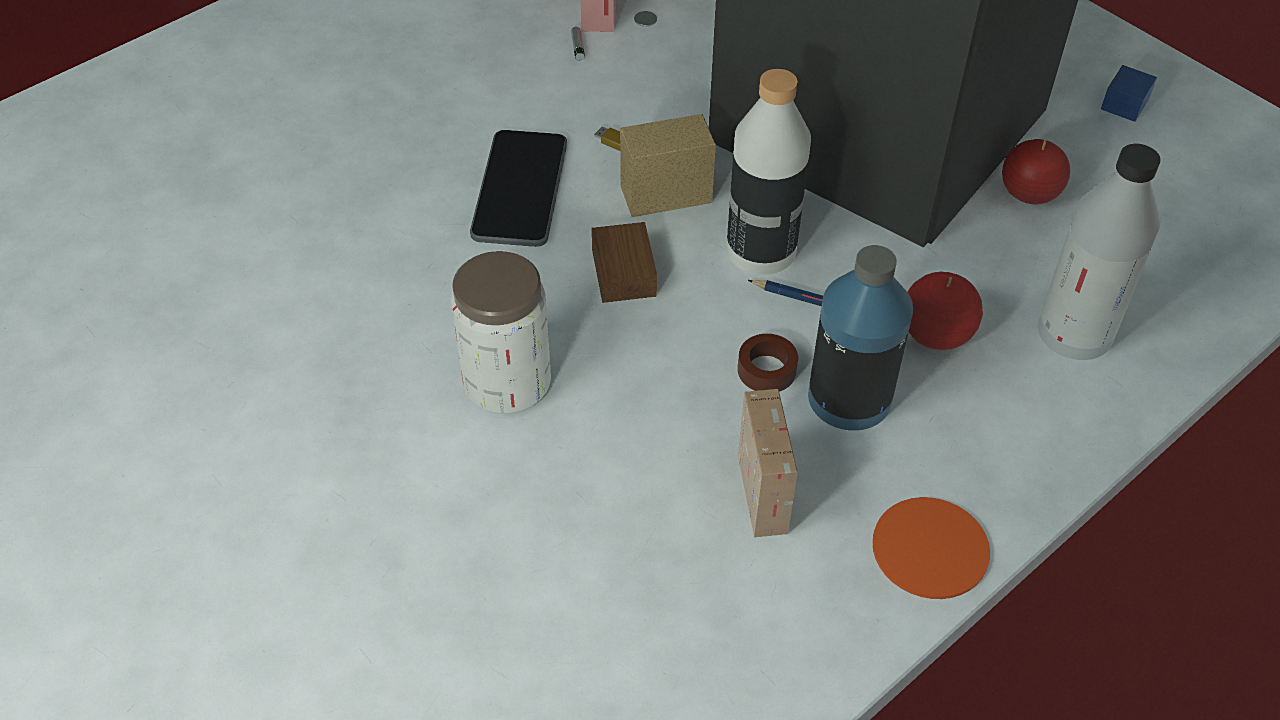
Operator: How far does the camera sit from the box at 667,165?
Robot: 128.5 centimetres.
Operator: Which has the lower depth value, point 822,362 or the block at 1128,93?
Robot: Point 822,362.
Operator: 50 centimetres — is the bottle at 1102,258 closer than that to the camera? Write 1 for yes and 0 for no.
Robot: 0
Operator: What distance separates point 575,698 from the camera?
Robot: 101.6 centimetres.
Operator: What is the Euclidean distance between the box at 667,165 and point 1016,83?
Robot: 32.3 centimetres.
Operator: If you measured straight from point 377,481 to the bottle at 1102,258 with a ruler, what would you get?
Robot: 60.3 centimetres.
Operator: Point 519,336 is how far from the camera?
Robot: 110.3 centimetres.
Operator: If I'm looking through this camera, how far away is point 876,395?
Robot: 113.7 centimetres.
